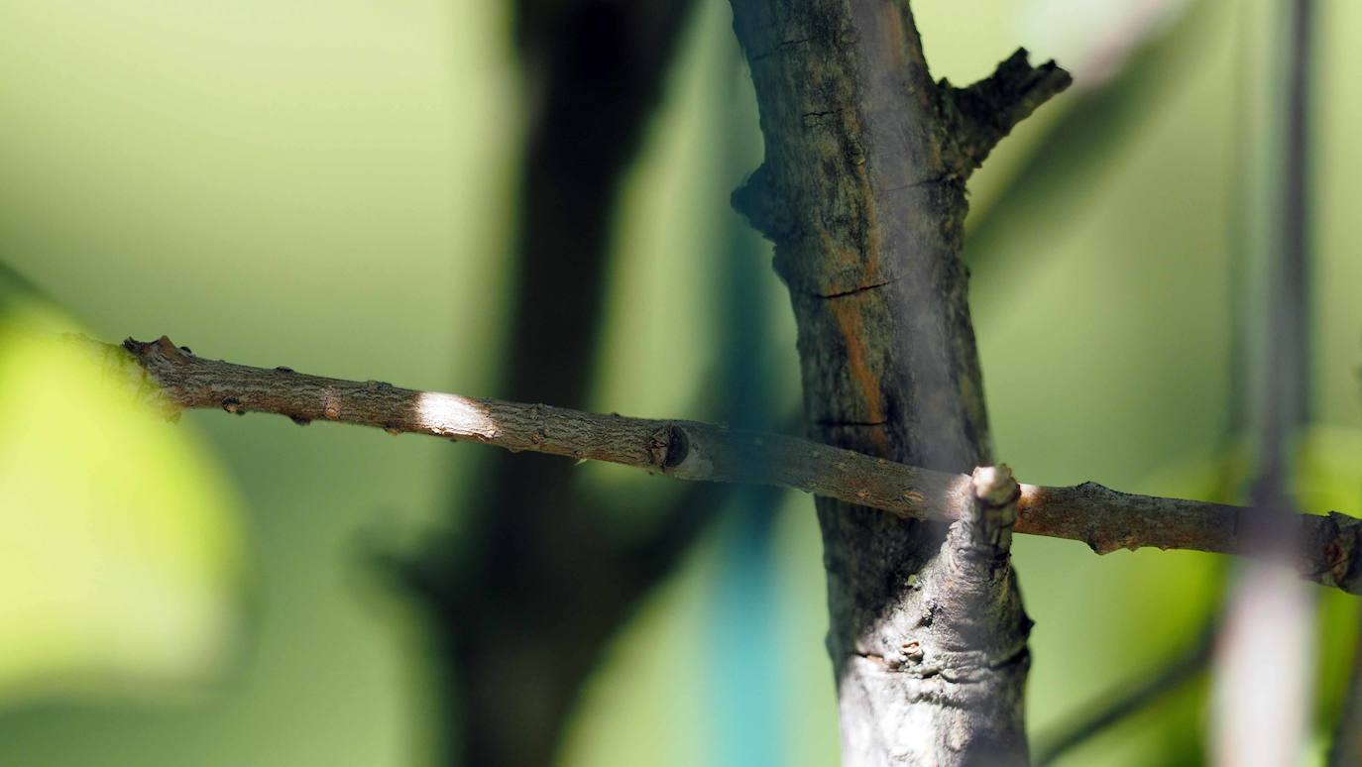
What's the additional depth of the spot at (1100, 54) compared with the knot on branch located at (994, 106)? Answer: 6.6 centimeters.
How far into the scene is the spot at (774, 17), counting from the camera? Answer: 20.0 centimeters.
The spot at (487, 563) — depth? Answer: 26.5 centimeters.
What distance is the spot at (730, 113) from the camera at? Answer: 25.8 centimeters.
